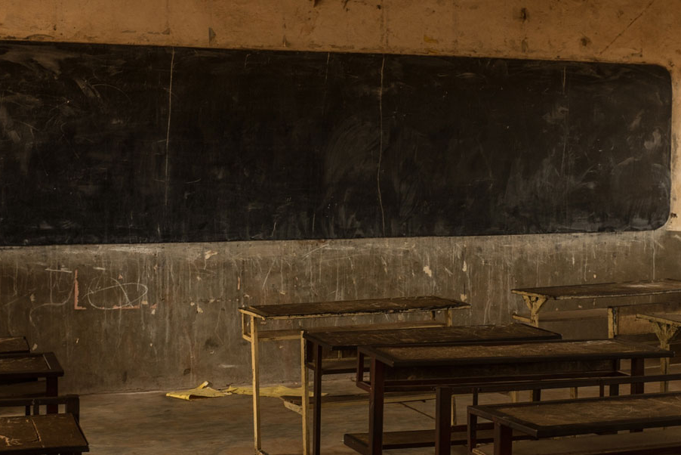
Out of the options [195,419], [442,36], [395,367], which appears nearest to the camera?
[395,367]

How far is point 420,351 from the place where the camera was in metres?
3.56

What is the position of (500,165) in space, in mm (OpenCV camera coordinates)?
(1064, -410, 6757)

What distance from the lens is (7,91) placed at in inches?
223

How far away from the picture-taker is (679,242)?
7302 mm

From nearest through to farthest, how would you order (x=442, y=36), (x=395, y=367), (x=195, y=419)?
(x=395, y=367) < (x=195, y=419) < (x=442, y=36)

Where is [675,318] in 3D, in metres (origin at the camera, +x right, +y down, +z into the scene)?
(1.56, 0.42, 4.72)

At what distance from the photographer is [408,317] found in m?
6.83

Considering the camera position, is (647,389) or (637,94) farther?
(637,94)

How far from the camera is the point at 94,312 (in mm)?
5941

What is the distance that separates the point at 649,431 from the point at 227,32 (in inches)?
146

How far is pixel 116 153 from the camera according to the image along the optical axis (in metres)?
5.91

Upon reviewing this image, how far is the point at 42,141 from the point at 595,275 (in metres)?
3.79

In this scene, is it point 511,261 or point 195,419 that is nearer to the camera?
point 195,419

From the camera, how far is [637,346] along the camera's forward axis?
3.70 metres

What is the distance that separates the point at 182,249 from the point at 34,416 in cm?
329

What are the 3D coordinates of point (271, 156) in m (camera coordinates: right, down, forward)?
(-0.43, -0.43, 6.24)

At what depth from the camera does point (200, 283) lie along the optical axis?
6.15 m

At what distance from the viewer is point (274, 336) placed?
4774mm

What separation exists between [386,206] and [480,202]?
67cm

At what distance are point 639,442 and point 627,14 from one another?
15.1 ft

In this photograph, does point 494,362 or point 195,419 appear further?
point 195,419

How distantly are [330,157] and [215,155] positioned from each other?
2.40 feet
